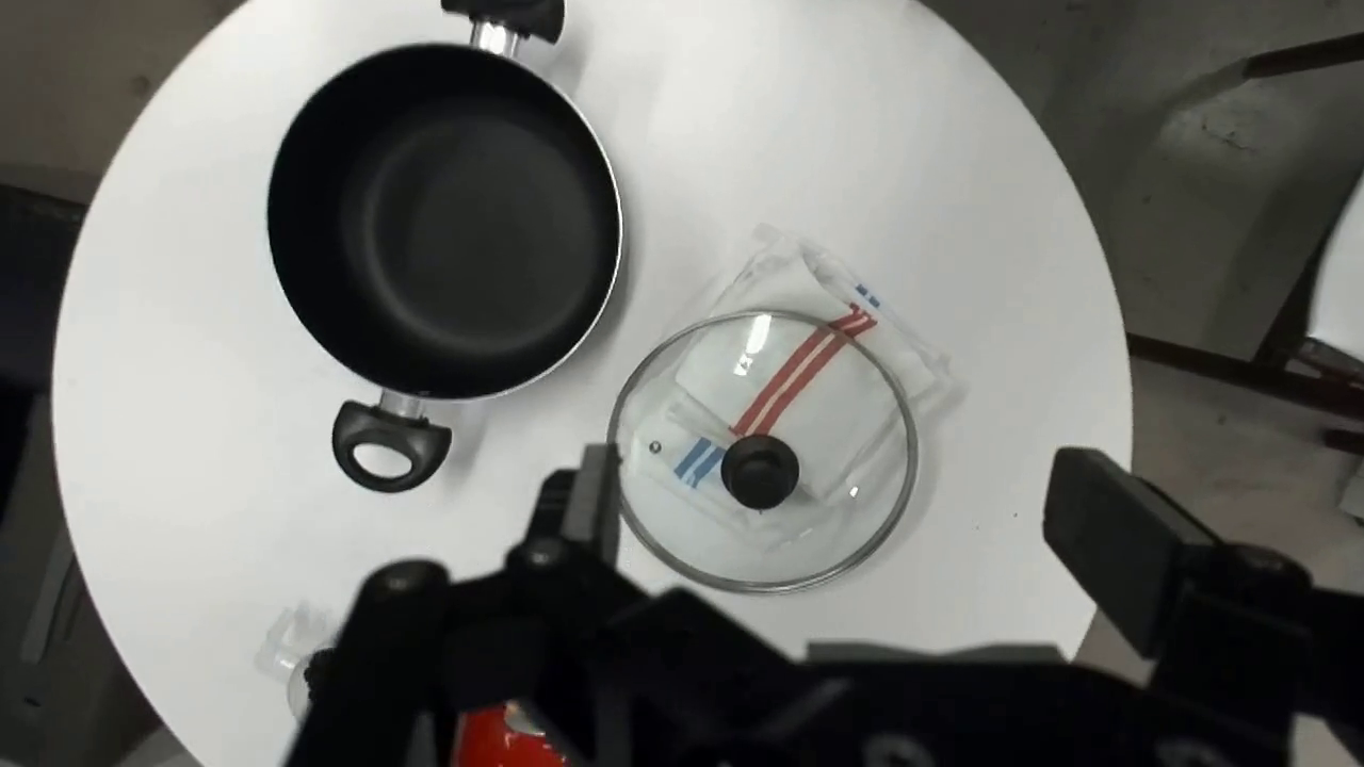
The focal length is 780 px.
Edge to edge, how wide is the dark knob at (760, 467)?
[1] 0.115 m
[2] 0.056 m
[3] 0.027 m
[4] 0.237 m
2
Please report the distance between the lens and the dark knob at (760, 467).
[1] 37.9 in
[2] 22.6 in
2
